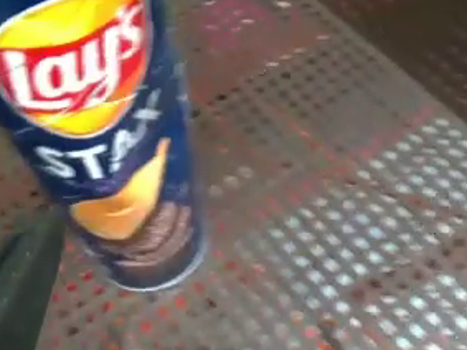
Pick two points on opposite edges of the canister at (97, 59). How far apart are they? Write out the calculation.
Physical span ~ 5.9 cm
Opposite edges: (5, 126), (163, 12)
Apparent span = sqrt((163 - 5)**2 + (126 - 12)**2) = 195 px
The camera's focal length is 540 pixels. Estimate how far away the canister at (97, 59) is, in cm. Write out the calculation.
Depth = focal length * physical span / apparent span = 540 * 5.9 / 195 = 16.3 cm
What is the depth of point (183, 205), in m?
0.239
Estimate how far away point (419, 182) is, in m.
0.303
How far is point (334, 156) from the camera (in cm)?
31.5
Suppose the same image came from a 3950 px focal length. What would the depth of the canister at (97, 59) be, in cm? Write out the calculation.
Depth = focal length * physical span / apparent span = 3950 * 5.9 / 195 = 119.5 cm
